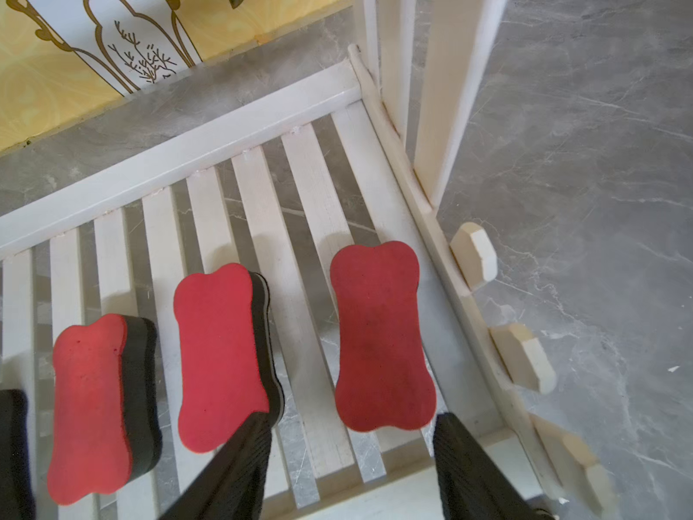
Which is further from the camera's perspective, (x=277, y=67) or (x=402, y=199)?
(x=277, y=67)

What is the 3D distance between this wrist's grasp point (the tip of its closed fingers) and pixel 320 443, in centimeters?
4.4

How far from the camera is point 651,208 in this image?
26.1 centimetres

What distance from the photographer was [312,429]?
13.1 cm

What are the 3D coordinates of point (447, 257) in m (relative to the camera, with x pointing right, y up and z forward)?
(0.044, 0.001, 0.127)

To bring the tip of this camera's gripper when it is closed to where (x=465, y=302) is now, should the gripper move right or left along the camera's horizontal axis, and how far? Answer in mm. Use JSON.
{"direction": "right", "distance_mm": 49}

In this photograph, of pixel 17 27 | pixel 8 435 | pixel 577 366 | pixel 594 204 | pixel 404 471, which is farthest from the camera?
pixel 17 27

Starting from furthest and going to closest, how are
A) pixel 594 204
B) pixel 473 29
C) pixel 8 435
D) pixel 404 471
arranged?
pixel 594 204 → pixel 8 435 → pixel 404 471 → pixel 473 29

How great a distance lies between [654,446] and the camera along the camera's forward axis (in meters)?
0.218

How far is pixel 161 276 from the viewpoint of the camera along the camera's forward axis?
0.539ft

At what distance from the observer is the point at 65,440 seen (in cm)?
12.7

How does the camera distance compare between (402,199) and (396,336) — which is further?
(402,199)

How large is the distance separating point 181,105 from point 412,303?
1.306ft

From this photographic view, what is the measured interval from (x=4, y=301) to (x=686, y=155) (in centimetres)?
53.8

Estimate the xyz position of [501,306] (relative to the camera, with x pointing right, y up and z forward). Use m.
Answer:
(0.137, -0.038, 0.258)

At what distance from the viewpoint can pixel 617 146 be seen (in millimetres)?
280

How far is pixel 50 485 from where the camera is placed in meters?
0.124

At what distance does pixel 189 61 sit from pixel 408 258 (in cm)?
44.7

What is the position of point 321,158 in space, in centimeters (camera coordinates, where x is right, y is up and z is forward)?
(-1.4, 5.5, 17.0)

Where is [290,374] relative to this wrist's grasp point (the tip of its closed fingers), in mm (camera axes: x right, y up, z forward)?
(-27, 0, 44)

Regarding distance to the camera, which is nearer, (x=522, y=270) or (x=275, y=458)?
(x=275, y=458)

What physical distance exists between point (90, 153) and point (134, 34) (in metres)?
0.146

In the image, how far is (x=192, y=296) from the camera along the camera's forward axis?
0.442ft

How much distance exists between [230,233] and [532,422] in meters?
0.163

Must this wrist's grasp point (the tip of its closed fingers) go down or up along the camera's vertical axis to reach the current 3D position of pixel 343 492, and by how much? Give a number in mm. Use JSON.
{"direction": "down", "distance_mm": 39}

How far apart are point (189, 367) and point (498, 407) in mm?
132

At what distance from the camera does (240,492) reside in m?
0.073
